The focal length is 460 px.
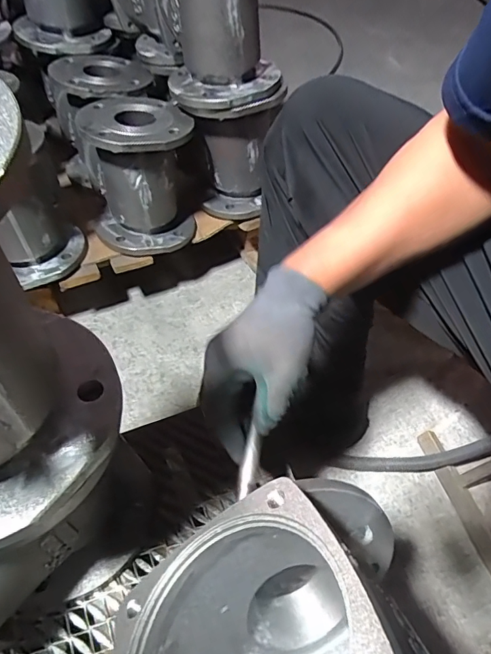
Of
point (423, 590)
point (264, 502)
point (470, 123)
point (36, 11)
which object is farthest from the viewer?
point (36, 11)

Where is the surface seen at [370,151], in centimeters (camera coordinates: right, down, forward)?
(12.5, -17.3, 46.3)

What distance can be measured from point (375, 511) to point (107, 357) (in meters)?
0.23

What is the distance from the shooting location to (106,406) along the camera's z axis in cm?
31.3

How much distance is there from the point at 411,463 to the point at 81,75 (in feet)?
2.80

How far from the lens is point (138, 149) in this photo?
27.51 inches

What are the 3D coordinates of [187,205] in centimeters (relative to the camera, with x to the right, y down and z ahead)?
(-12.2, -25.3, 97.6)

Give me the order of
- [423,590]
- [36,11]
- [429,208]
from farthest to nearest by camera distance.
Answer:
[36,11], [423,590], [429,208]

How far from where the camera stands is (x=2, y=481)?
0.27 m

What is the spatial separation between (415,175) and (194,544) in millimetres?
330

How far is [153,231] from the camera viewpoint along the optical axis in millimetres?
846

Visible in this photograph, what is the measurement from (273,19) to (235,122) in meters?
0.99

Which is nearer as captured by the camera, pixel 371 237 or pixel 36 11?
pixel 371 237

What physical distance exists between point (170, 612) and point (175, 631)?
13 millimetres

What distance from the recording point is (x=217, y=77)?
2.412 ft

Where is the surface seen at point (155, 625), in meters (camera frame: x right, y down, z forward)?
(-0.056, 0.185, 0.272)

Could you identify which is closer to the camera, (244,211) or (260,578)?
(260,578)

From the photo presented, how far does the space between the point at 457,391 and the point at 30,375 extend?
0.77m

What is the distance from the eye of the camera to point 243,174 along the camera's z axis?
0.86 m

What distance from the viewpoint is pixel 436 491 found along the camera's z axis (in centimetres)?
69.7

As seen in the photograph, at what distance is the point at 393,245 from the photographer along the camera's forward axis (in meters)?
0.39

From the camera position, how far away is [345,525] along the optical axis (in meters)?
0.34
